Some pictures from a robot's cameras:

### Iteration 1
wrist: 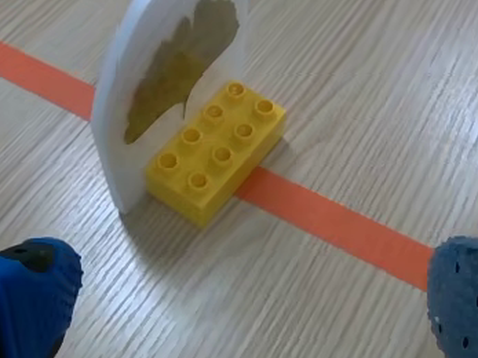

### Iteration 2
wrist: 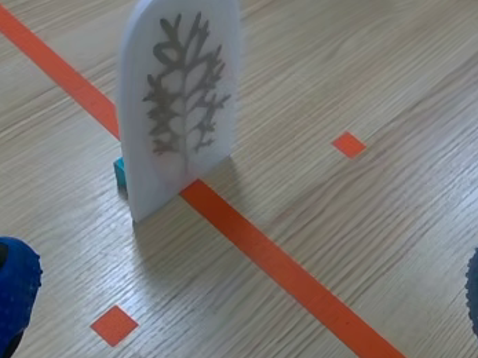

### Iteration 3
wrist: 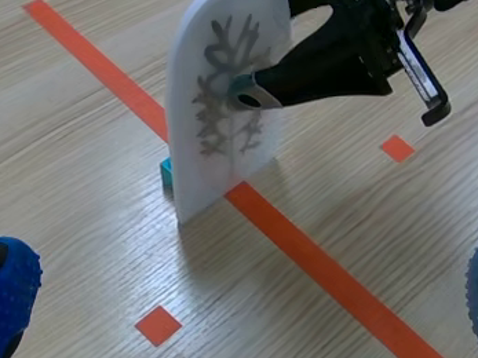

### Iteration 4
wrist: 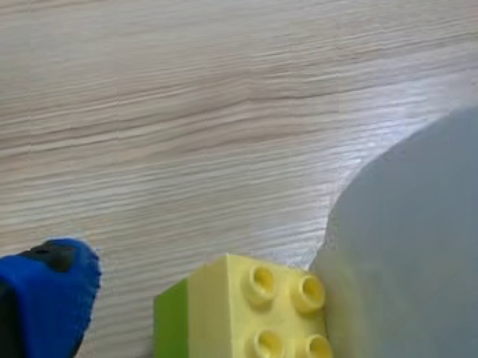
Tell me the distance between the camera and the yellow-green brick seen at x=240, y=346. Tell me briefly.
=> Looks like 120 mm.
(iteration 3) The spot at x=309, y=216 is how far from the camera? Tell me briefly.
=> Roughly 363 mm from the viewpoint.
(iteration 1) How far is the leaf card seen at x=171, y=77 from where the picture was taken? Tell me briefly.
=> Somewhere near 208 mm.
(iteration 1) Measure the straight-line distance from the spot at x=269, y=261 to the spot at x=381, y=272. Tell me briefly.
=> I'd say 46 mm.
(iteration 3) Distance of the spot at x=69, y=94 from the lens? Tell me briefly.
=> It's 429 mm away.
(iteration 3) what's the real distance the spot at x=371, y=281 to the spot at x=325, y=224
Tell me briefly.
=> I'd say 49 mm.
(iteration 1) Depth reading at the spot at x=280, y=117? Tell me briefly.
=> About 248 mm.
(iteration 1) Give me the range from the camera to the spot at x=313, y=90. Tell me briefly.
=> 284 mm.
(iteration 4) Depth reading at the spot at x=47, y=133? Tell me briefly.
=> 218 mm or so.
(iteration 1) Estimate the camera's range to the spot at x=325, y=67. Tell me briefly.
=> 293 mm.
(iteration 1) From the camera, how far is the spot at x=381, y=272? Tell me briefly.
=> Looks like 225 mm.
